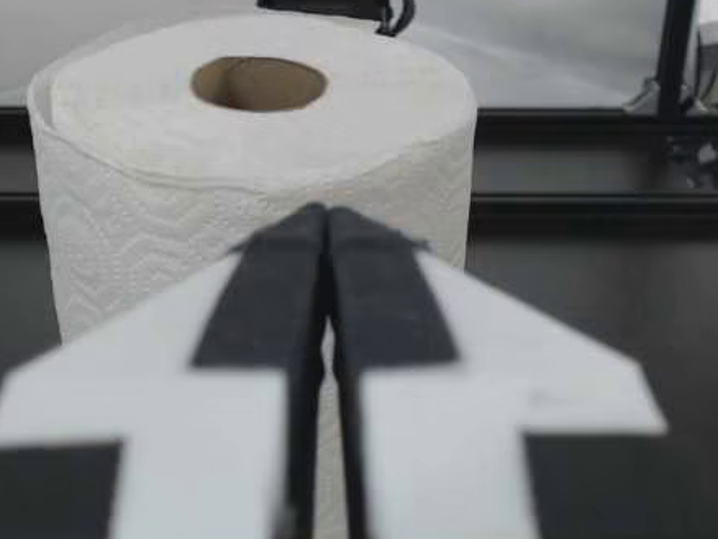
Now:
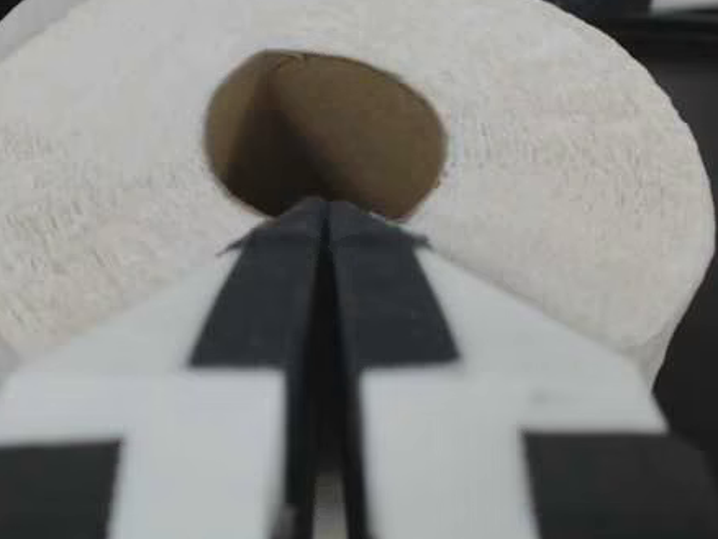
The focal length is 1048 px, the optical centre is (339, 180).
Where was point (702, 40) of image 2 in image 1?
[578, 219]
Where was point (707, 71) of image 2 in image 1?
[583, 239]
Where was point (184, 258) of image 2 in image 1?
[174, 117]
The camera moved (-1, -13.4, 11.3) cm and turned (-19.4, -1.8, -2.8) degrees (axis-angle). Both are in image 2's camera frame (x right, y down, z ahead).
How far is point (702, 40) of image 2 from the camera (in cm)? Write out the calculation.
Same point in image 1: (578, 219)
Lens distortion: small
Corrected for the turn = (578, 219) rotated by (19.4, 1.8, 2.8) degrees = (631, -133)
Parallax in y = -133 - 40 = -173 px
Pixels from centre = -133 - 180 = -313 px
Depth = (focal length × move down - pixels from centre × move ahead) / parallax = (1048 × (-13.4) - (-313) × 11.3) / (-173) = (-14043.2 - (-3536.9)) / (-173) = -10506.3 / (-173) = 60.7 cm
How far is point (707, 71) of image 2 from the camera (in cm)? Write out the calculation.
Same point in image 1: (583, 239)
Lens distortion: small
Corrected for the turn = (583, 239) rotated by (19.4, 1.8, 2.8) degrees = (634, -111)
Parallax in y = -111 - 71 = -182 px
Pixels from centre = -111 - 180 = -291 px
Depth = (focal length × move down - pixels from centre × move ahead) / parallax = (1048 × (-13.4) - (-291) × 11.3) / (-182) = (-14043.2 - (-3288.3)) / (-182) = -10754.9 / (-182) = 59.1 cm
